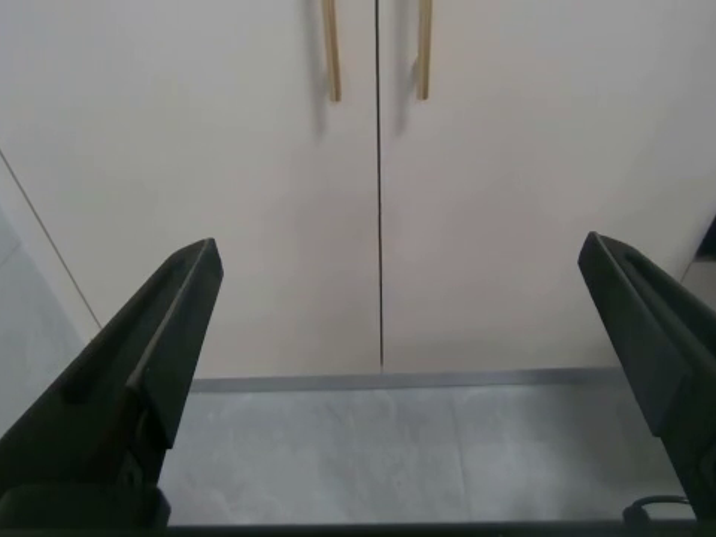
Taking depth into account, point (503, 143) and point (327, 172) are 0.182 m apart.
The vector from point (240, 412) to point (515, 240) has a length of 0.548 m.
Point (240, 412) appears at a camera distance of 0.837 m.
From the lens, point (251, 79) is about 0.448 m away.
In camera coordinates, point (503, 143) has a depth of 0.490 m.
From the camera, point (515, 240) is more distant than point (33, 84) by 0.119 m.
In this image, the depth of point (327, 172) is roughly 0.510 m.
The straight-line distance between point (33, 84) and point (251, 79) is 0.204 m.
